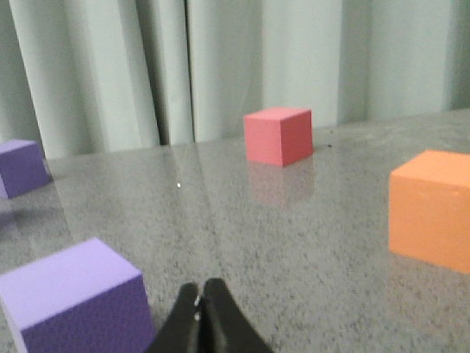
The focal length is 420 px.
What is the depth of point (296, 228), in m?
0.37
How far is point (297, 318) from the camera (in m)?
0.26
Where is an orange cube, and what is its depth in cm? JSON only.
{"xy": [435, 187], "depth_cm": 27.3}
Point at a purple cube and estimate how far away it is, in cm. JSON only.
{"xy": [76, 308], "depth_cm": 19.8}
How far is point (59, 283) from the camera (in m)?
0.22
